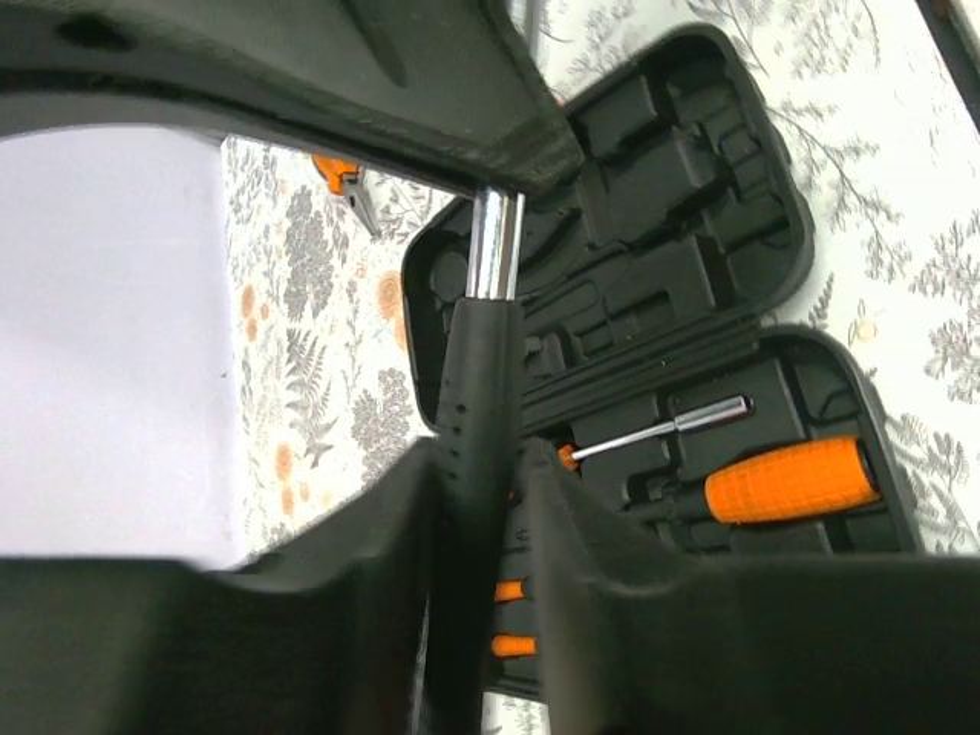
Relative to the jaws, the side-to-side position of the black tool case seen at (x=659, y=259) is 8 centimetres right.
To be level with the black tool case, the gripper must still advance 14 centimetres.
